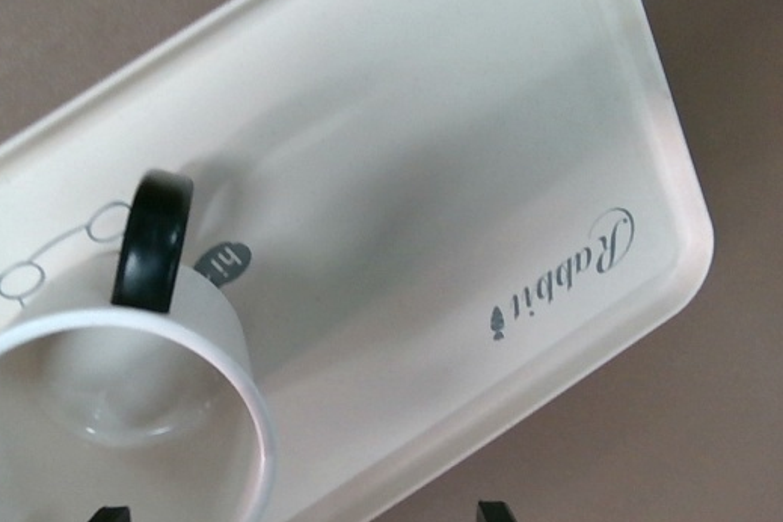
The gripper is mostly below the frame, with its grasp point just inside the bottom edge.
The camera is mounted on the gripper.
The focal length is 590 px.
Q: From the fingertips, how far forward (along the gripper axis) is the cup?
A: Around 82 mm to go.
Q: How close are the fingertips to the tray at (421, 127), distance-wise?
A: roughly 158 mm
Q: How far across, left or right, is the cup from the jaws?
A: Around 83 mm to the left.
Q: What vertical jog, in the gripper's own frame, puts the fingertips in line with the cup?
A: Jog 11 mm up.
